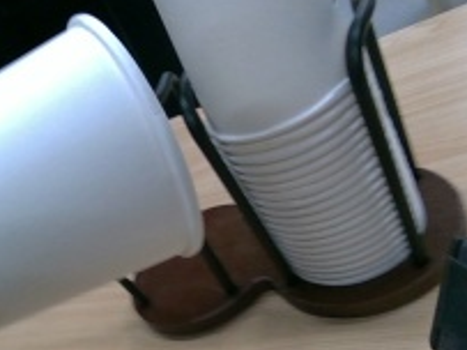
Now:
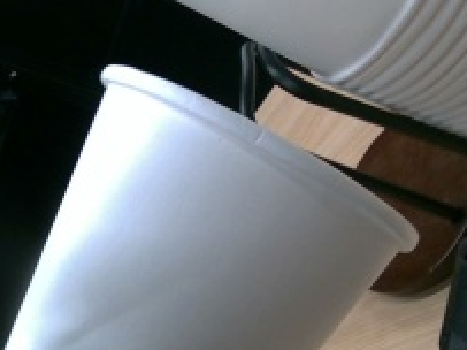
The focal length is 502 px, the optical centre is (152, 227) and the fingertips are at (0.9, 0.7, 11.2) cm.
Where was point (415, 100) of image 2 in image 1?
[258, 187]
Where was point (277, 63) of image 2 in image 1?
[189, 98]
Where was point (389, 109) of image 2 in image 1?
[240, 184]
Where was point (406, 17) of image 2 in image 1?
[287, 127]
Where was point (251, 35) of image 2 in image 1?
[184, 63]
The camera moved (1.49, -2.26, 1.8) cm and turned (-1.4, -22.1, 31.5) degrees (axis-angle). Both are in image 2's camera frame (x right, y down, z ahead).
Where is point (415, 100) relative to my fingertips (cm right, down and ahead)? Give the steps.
Same point in image 1: (258, 187)
Lens distortion: small
Corrected for the turn = (258, 187) rotated by (1.4, 22.1, -31.5) degrees = (430, 52)
Shift in y = 52 - 100 = -48 px
Pixels from centre = 52 - 227 = -175 px
Depth = (focal length * move down - pixels from centre * move ahead) / shift = (502 * (-2.26) - (-175) * 1.8) / (-48) = (-1134.52 - (-315)) / (-48) = -819.52 / (-48) = 17.1 cm
Right of the camera = (x - centre x) * depth / focal length = (415 - 152) * 17.1 / 502 = 9.0 cm
Down from the camera = (y - centre y) * depth / focal length = (100 - 227) * 17.1 / 502 = -4.3 cm
From the fingertips = (right, down, depth) - fingertips = (9.0, -4.3, 17.1) - (0.9, 0.7, 11.2) = (8.1, -5.0, 5.9) cm
Would the fingertips close on that exact spot? no
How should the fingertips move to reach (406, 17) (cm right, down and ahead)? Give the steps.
Same point in image 1: (287, 127)
Lens distortion: small
Corrected for the turn = (287, 127) rotated by (1.4, 22.1, -31.5) degrees = (424, -29)
Shift in y = -29 - 17 = -46 px
Pixels from centre = -29 - 227 = -256 px
Depth = (focal length * move down - pixels from centre * move ahead) / shift = (502 * (-2.26) - (-256) * 1.8) / (-46) = (-1134.52 - (-460.8)) / (-46) = -673.72 / (-46) = 14.6 cm
Right of the camera = (x - centre x) * depth / focal length = (406 - 152) * 14.6 / 502 = 7.4 cm
Down from the camera = (y - centre y) * depth / focal length = (17 - 227) * 14.6 / 502 = -6.1 cm
From the fingertips = (right, down, depth) - fingertips = (7.4, -6.1, 14.6) - (0.9, 0.7, 11.2) = (6.5, -6.8, 3.4) cm
Would the fingertips close on that exact spot? no
